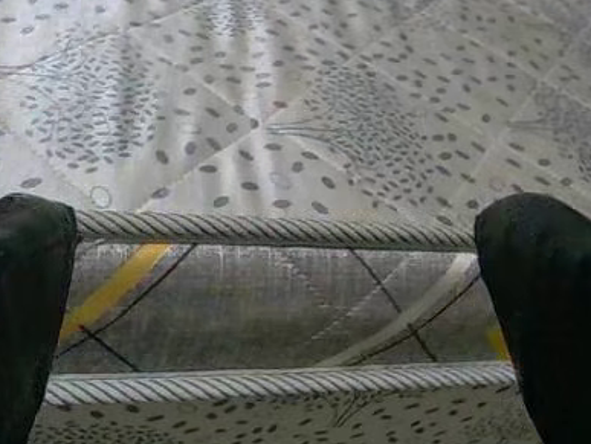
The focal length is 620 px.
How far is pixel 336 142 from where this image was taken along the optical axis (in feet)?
1.043

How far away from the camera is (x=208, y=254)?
25.1 cm

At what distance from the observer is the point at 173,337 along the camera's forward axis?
0.844 feet

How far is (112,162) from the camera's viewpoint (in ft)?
0.855

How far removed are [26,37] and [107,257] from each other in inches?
5.41

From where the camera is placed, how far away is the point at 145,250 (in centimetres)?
24.2

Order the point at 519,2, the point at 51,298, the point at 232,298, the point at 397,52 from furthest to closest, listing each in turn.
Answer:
the point at 519,2 → the point at 397,52 → the point at 232,298 → the point at 51,298

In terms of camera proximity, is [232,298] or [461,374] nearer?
[232,298]

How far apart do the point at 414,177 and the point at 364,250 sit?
0.061 meters

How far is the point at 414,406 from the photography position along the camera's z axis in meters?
0.337

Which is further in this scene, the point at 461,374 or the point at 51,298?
the point at 461,374

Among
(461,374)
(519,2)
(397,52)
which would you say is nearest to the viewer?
(461,374)

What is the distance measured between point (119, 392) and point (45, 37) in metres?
0.178

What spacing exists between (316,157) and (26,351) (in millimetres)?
236

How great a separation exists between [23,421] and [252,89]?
0.265m

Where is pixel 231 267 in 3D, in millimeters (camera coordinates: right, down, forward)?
(-26, 19, 255)

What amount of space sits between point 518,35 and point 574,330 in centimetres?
43.3

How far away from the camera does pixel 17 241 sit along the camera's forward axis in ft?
0.243

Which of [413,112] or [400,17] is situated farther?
[400,17]

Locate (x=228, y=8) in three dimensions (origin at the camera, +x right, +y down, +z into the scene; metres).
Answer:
(-0.041, -0.131, 0.374)

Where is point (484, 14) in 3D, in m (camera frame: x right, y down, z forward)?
(0.141, -0.156, 0.474)

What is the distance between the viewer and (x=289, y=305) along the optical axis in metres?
0.269

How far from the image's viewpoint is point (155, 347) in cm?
25.7
